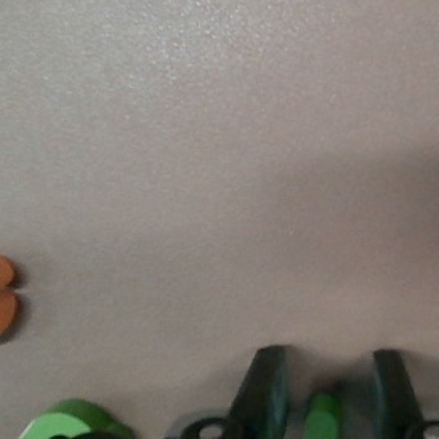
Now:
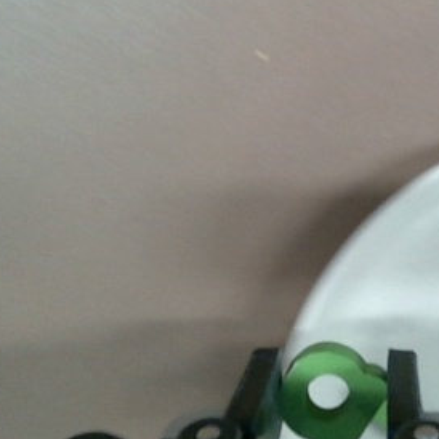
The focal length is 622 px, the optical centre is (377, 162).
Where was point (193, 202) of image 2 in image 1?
out of view
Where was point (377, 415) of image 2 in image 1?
moved
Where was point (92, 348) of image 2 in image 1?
[376, 274]
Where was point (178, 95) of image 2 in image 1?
out of view
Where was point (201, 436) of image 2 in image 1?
on the gripper
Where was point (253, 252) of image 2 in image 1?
out of view
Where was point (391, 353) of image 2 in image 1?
on the gripper
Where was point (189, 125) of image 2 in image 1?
out of view
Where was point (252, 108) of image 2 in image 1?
out of view
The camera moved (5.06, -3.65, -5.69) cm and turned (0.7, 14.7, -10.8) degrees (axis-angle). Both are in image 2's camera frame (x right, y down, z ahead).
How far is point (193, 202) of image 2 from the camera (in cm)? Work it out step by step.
Same point in image 1: out of view, so can't triangulate
Estimated depth ≈ 20.6 cm
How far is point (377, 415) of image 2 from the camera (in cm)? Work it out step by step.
Same point in image 1: it moved, so can't triangulate
Estimated depth ≈ 16.1 cm
